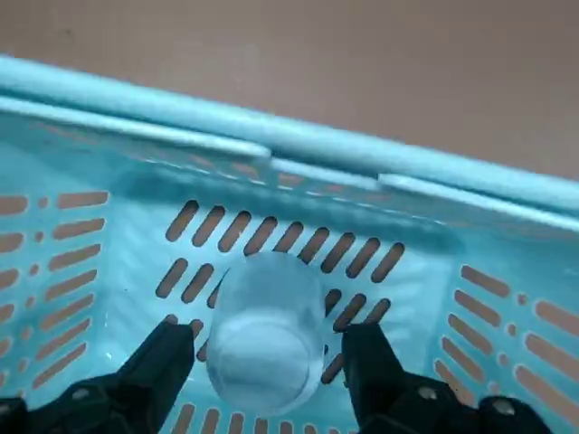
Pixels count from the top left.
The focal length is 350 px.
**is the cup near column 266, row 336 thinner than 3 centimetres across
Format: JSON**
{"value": false}

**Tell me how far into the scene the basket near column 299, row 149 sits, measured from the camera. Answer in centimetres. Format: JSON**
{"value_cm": 9.0}

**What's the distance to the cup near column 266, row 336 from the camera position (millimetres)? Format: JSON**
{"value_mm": 158}

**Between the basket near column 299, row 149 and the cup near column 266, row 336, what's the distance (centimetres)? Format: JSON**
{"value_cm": 9.9}

